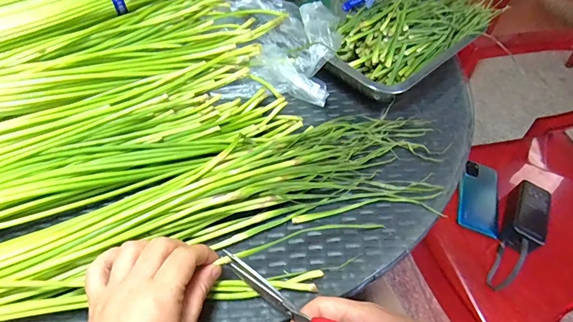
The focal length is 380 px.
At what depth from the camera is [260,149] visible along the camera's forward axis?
411 millimetres

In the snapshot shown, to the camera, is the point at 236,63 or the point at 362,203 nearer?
the point at 362,203

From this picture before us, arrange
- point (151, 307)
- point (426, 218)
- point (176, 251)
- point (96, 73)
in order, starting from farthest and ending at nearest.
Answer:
1. point (96, 73)
2. point (426, 218)
3. point (176, 251)
4. point (151, 307)

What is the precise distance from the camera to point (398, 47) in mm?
502

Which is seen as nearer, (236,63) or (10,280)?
(10,280)

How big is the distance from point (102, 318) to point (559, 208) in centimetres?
94.4

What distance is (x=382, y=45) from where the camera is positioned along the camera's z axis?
0.49 m

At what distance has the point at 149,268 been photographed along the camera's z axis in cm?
28.4

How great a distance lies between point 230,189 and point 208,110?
141mm

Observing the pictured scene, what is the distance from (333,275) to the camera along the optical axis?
14.47 inches

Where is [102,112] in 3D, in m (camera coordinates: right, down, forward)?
(-0.215, -0.056, 0.442)

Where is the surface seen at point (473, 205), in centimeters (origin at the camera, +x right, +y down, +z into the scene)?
(33.2, 8.0, 67.2)

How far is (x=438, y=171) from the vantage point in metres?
0.45

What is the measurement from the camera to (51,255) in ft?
1.06

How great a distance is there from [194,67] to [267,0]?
16.7cm

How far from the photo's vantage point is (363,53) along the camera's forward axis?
0.51m

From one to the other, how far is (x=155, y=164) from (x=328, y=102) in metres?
0.24

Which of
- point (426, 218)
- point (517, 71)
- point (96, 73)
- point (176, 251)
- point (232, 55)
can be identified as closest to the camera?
point (176, 251)

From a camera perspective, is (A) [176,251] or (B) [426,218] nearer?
(A) [176,251]

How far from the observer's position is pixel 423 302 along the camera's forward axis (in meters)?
1.03

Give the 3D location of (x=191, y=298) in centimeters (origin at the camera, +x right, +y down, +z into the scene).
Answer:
(-7.5, 10.8, 29.9)

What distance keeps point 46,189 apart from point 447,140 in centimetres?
45.7

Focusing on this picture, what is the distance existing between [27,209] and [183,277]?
0.701 ft
